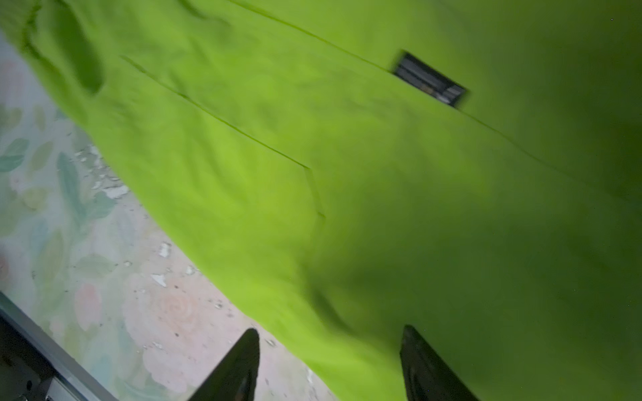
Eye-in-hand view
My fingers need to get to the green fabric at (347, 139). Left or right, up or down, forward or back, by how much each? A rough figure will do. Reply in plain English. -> 1 centimetre right, 6 centimetres up and 6 centimetres forward.
